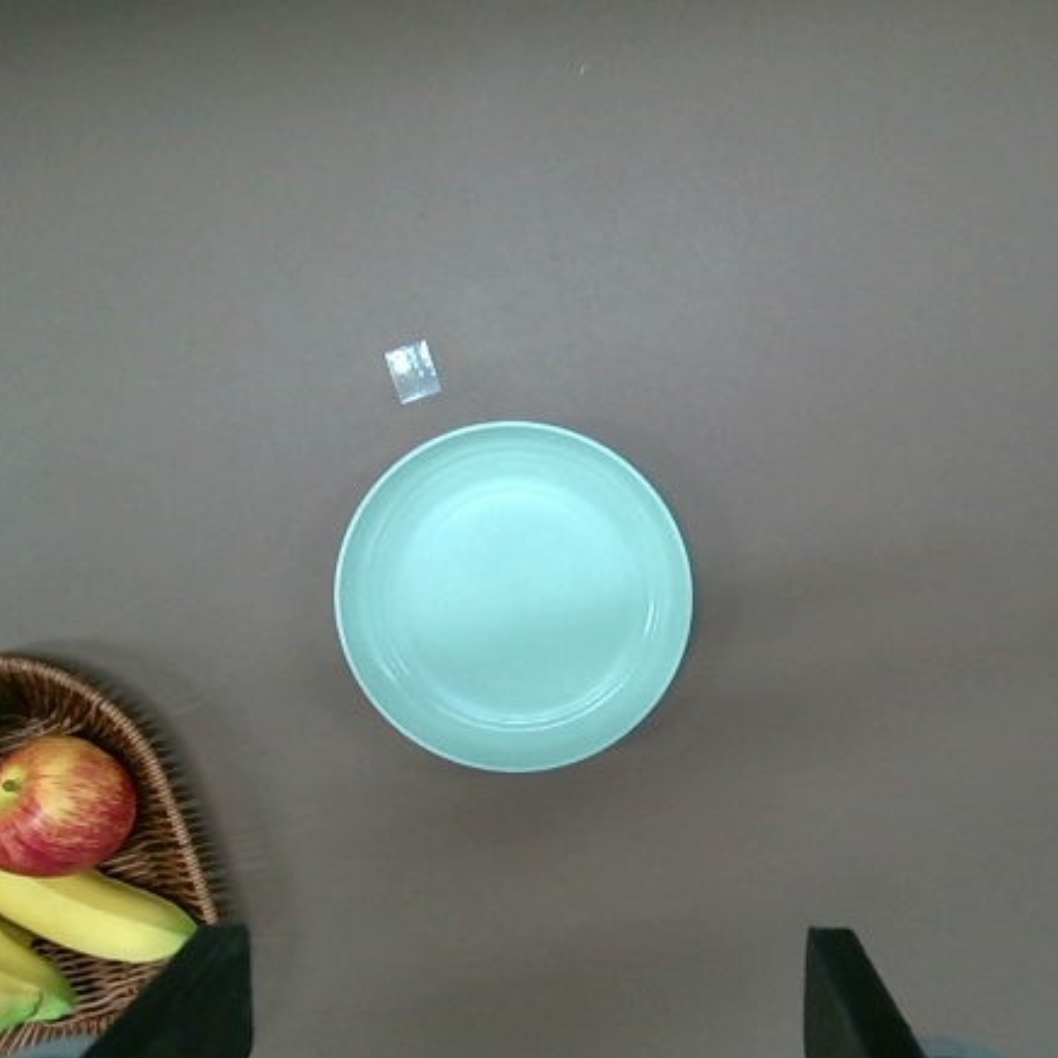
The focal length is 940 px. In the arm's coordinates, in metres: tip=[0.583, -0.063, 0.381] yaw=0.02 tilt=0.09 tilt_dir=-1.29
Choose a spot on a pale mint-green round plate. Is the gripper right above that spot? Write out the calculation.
Pale mint-green round plate: pixel (512, 570)
Going straight down, the gripper lands at: (557, 582)
Gap right in the picture ≈ -0.026 m
Gap up in the picture ≈ 0.008 m
Picture right, in the arm's axes = (cos(yaw), sin(yaw)) = (cos(0.02), sin(0.02)) = (1.000, 0.020)
Picture up, in the arm's axes = (-sin(yaw), cos(yaw)) = (-0.020, 1.000)
Move = gap right * picture right + gap up * picture up = -0.026 * (1.000, 0.020) + 0.008 * (-0.020, 1.000) = (-0.026, 0.007) m
Target = tip + move = (0.583, -0.063) + (-0.026, 0.007) = (0.557, -0.056) m
Length of the move = sqrt((-0.026)^2 + 0.007^2) = 0.027 m
Lined up (within 0.02 m)? 0.027 >= 0.02, so no
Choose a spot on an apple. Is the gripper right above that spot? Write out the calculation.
Apple: pixel (54, 809)
Going straight down, the gripper lands at: (557, 582)
Gap right in the picture ≈ -0.262 m
Gap up in the picture ≈ -0.101 m
Picture right, in the arm's axes = (cos(yaw), sin(yaw)) = (cos(0.02), sin(0.02)) = (1.000, 0.020)
Picture up, in the arm's axes = (-sin(yaw), cos(yaw)) = (-0.020, 1.000)
Move = gap right * picture right + gap up * picture up = -0.262 * (1.000, 0.020) + (-0.101) * (-0.020, 1.000) = (-0.260, -0.106) m
Target = tip + move = (0.583, -0.063) + (-0.260, -0.106) = (0.323, -0.169) m
Length of the move = sqrt((-0.260)^2 + (-0.106)^2) = 0.281 m
Lined up (within 0.02 m)? 0.281 >= 0.02, so no
